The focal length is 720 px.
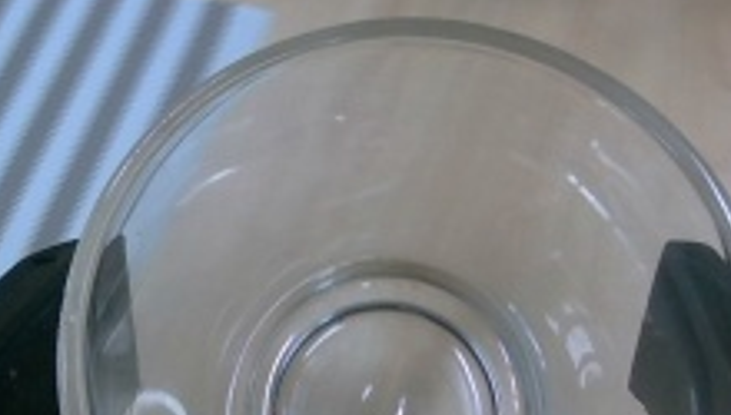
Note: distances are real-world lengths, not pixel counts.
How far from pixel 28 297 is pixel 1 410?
0.59 inches

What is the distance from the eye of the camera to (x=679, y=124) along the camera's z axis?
0.775ft

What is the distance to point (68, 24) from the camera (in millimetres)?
275

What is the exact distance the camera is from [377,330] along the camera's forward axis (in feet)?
0.484

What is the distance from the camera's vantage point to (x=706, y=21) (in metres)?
0.250

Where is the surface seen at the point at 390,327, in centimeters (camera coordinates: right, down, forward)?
(0.5, 2.5, 14.8)

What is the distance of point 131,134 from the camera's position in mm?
253

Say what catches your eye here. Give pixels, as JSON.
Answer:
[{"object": "clear glass", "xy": [417, 340]}]

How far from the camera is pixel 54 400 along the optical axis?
7.8 centimetres

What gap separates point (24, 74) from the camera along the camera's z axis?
26.8 cm

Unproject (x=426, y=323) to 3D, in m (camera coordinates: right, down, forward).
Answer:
(0.012, 0.024, 0.146)

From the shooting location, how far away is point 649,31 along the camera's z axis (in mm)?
250
